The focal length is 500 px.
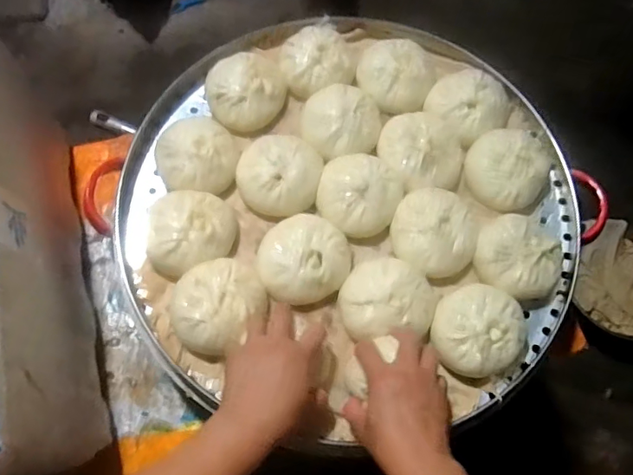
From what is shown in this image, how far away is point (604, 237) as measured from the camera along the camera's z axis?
135.8 centimetres

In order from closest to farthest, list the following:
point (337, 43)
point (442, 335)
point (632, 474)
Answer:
point (442, 335) < point (337, 43) < point (632, 474)

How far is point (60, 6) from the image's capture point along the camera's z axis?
1.891 meters

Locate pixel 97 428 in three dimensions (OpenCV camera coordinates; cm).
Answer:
(-22.7, 19.8, 51.3)

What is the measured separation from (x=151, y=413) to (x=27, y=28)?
180.2 cm

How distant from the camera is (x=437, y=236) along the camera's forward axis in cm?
54.5

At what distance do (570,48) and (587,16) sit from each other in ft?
0.415

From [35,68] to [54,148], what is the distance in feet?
4.638

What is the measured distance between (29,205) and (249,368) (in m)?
0.280

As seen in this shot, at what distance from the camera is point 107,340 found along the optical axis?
0.609 m

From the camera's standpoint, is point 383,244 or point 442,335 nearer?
point 442,335

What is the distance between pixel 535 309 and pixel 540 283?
0.143 feet

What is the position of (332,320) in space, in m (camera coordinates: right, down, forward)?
(0.018, 0.092, 0.549)

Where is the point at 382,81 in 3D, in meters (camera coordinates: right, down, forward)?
(0.083, -0.195, 0.622)

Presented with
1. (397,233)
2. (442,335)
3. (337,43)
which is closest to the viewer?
(442,335)

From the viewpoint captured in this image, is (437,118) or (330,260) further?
(437,118)

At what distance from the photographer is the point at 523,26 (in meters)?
2.099

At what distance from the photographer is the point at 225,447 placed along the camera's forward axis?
14.40 inches

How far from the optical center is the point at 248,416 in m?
0.389

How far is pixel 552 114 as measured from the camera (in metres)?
2.068

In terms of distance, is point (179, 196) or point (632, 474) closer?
point (179, 196)

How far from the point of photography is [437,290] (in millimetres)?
562

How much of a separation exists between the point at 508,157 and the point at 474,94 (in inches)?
3.61
